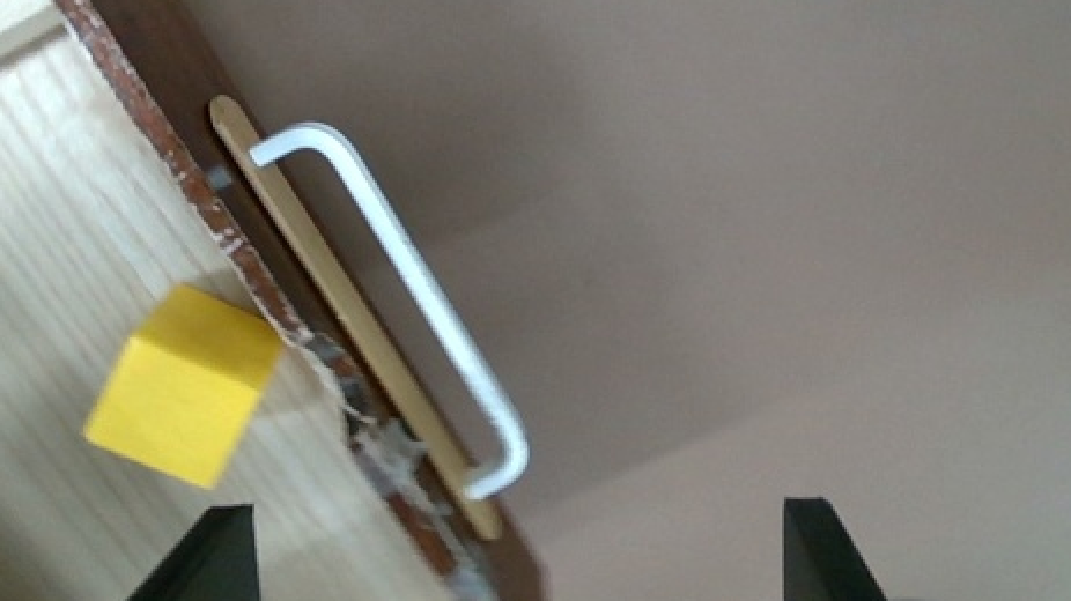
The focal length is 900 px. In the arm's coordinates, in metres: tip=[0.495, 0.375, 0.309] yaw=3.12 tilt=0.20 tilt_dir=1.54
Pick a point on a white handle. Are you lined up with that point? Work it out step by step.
White handle: pixel (489, 479)
Where the gripper would land: (552, 118)
Offset right in the image ≈ -0.026 m
Offset up in the image ≈ -0.114 m
Image right, in the arm's axes = (cos(yaw), sin(yaw)) = (cos(3.12), sin(3.12)) = (-1.000, 0.022)
Image up, in the arm's axes = (-sin(yaw), cos(yaw)) = (-0.022, -1.000)
Move = offset right × image right + offset up × image up = -0.026 × (-1.000, 0.022) + (-0.114) × (-0.022, -1.000) = (0.029, 0.113) m
Goal = tip + move = (0.495, 0.375) + (0.029, 0.113) = (0.524, 0.488) m
Distance to move = √(0.029² + 0.113²) = 0.117 m
Lined up (within 0.02 m)? 0.117 ≥ 0.02, so no
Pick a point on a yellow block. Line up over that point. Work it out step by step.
Yellow block: pixel (190, 375)
Where the gripper would land: (552, 118)
Offset right in the image ≈ -0.126 m
Offset up in the image ≈ -0.050 m
Image right, in the arm's axes = (cos(yaw), sin(yaw)) = (cos(3.12), sin(3.12)) = (-1.000, 0.022)
Image up, in the arm's axes = (-sin(yaw), cos(yaw)) = (-0.022, -1.000)
Move = offset right × image right + offset up × image up = -0.126 × (-1.000, 0.022) + (-0.050) × (-0.022, -1.000) = (0.127, 0.047) m
Goal = tip + move = (0.495, 0.375) + (0.127, 0.047) = (0.622, 0.422) m
Distance to move = √(0.127² + 0.047²) = 0.135 m
Already lined up (within 0.02 m)? 0.135 ≥ 0.02, so no
